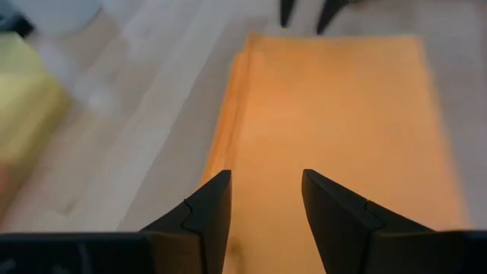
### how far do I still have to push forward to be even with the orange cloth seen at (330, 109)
3.7 in

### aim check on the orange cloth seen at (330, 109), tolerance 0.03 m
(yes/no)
no

